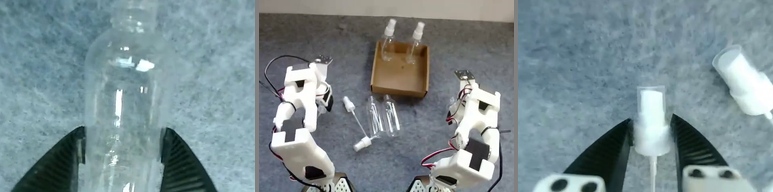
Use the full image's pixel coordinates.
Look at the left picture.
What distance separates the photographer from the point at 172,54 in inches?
4.62

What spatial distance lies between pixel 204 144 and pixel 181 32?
2.85 inches

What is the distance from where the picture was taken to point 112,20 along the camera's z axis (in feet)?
0.36

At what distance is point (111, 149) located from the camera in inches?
5.36

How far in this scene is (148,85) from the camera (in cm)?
11.9

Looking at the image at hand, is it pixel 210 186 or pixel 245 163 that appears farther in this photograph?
pixel 245 163

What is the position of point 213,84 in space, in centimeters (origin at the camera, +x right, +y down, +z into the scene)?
(4.7, -0.6, 12.6)

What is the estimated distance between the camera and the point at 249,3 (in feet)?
0.35

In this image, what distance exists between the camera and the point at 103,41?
11.3 centimetres

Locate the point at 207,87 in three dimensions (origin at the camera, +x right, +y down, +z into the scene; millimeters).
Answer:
(44, -4, 127)

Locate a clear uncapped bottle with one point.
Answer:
(124,98)

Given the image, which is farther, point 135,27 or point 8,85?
point 8,85

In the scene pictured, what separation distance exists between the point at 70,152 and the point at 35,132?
0.05m

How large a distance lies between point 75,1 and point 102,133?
7.2cm

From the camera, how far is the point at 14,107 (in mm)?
137

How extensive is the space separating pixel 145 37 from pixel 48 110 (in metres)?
0.07

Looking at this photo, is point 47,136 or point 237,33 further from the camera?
point 47,136

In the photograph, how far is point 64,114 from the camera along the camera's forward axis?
138 millimetres
